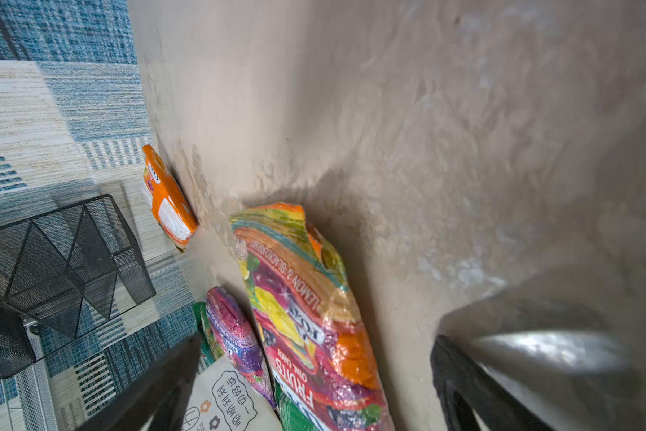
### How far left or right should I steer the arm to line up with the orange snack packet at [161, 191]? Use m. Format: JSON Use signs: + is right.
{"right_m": -0.217}

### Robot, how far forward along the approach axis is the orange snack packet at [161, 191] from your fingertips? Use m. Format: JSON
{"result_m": 0.267}

